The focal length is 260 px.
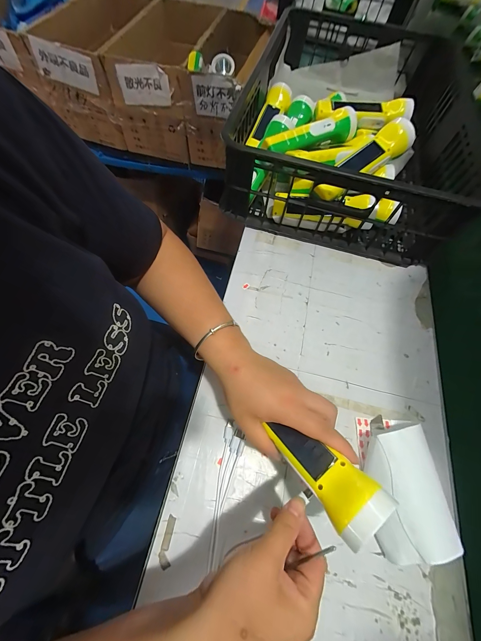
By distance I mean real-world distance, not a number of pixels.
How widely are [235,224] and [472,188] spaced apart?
69.2cm

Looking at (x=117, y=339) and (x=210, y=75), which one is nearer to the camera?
(x=117, y=339)

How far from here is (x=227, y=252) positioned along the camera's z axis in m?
1.081

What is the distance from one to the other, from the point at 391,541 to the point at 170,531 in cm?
23.4

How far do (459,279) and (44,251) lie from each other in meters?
0.675

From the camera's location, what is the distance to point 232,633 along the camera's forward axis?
0.546 feet

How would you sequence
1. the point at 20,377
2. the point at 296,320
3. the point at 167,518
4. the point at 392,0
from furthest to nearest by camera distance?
the point at 392,0 > the point at 296,320 > the point at 167,518 > the point at 20,377

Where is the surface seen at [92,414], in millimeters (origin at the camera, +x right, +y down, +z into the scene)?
(-116, 73, 200)

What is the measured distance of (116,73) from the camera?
0.644 meters

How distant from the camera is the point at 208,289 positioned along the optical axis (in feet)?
1.047

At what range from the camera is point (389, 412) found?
0.354 m

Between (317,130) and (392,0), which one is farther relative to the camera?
(392,0)

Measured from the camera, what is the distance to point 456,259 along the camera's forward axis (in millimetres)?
540

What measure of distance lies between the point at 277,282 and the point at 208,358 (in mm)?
204

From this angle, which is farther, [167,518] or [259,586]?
[167,518]

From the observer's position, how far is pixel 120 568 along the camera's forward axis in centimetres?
29.9

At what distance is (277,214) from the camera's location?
0.458 metres

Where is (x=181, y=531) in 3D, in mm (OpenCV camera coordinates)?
(-64, 228, 279)

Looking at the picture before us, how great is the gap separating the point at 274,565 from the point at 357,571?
15.7cm

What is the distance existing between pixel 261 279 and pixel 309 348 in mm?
136

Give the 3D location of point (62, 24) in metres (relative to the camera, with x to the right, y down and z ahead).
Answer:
(-0.638, -1.065, 0.919)

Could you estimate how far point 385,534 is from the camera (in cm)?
28.0

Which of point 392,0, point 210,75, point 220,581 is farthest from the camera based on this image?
point 392,0
